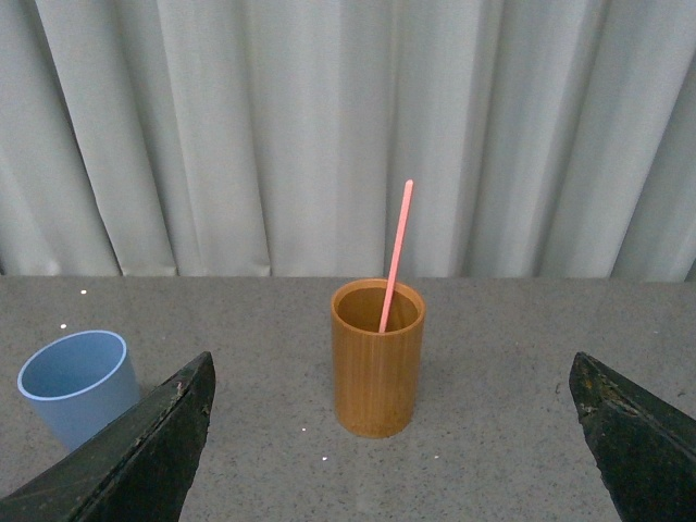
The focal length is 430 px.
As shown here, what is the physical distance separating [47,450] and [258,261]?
0.339 metres

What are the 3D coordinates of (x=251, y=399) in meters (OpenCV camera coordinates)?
(-0.101, 0.139, 0.451)

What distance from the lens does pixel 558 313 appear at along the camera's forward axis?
0.580 m

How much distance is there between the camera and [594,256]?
0.656 m

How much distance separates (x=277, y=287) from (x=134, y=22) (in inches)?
14.62

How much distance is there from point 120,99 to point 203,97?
10.7 centimetres

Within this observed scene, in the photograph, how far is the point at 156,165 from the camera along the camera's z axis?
0.588m

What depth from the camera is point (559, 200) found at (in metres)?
0.659

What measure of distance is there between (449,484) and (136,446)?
0.360m

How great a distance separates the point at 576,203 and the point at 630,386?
646 mm

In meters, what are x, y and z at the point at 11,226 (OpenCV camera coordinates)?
(-0.496, -0.058, 0.631)

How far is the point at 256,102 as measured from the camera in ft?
1.815

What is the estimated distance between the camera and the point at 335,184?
575mm

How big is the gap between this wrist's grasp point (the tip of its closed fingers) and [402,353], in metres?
0.266

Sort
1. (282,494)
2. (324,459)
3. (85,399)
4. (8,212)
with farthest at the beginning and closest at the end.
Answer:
(8,212) → (324,459) → (282,494) → (85,399)

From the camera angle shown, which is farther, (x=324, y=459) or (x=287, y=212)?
(x=287, y=212)

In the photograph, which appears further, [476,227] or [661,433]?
[476,227]

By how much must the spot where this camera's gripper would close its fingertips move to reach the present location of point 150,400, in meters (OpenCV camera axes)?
(-0.045, 0.003, -0.020)

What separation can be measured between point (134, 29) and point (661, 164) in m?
0.714

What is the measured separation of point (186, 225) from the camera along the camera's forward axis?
625 millimetres

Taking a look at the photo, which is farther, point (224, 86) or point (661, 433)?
point (224, 86)

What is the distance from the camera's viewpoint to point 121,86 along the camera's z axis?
0.515m

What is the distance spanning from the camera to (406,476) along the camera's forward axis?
0.376 meters

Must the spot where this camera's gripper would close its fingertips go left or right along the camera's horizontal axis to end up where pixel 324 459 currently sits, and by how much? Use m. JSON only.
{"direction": "left", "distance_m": 0.029}

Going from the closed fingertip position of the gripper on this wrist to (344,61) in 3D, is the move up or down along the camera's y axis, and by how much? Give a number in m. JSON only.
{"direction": "up", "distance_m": 0.257}

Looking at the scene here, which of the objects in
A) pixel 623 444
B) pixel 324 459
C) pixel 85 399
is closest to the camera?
pixel 623 444

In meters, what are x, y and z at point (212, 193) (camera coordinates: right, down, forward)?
(-0.181, -0.098, 0.575)
